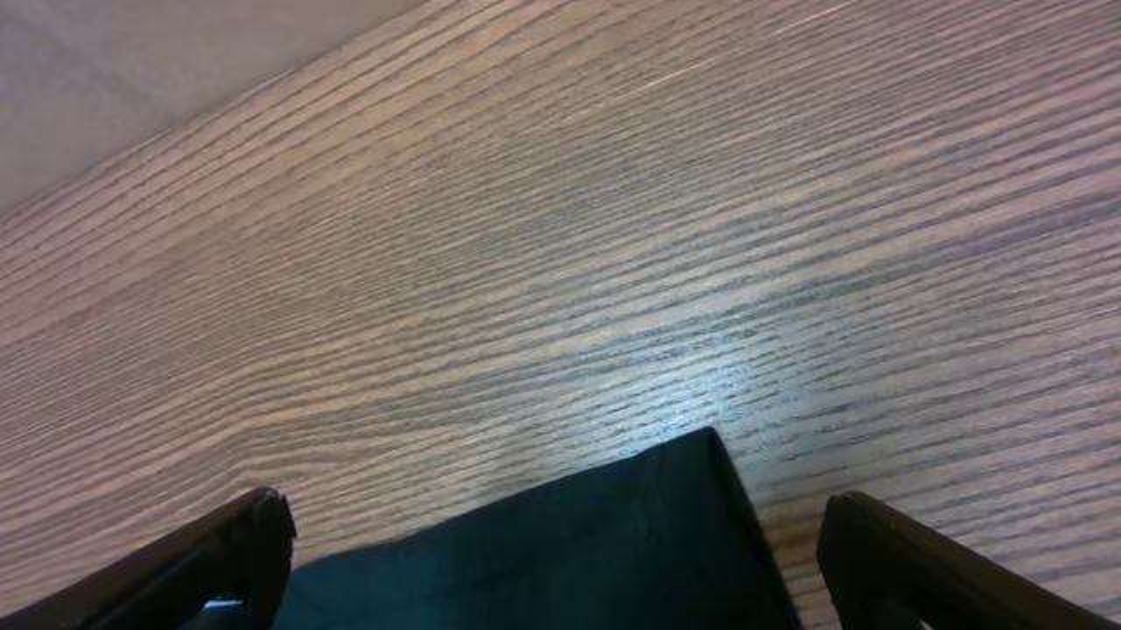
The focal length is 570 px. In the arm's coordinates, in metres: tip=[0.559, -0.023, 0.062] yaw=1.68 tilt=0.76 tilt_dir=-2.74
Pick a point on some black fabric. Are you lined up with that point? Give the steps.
Black fabric: pixel (624, 548)
Where the gripper would land if it went straight down: (619, 506)
Gap right in the picture ≈ 0.001 m
Gap up in the picture ≈ -0.011 m
Picture right, in the arm's axes = (cos(yaw), sin(yaw)) = (cos(1.68), sin(1.68)) = (-0.109, 0.994)
Picture up, in the arm's axes = (-sin(yaw), cos(yaw)) = (-0.994, -0.109)
Move = gap right * picture right + gap up * picture up = 0.001 * (-0.109, 0.994) + (-0.011) * (-0.994, -0.109) = (0.011, 0.002) m
Goal = tip + move = (0.559, -0.023) + (0.011, 0.002) = (0.570, -0.021) m
Distance to move = sqrt(0.011^2 + 0.002^2) = 0.011 m
Lined up (within 0.02 m)? 0.011 < 0.02, so yes
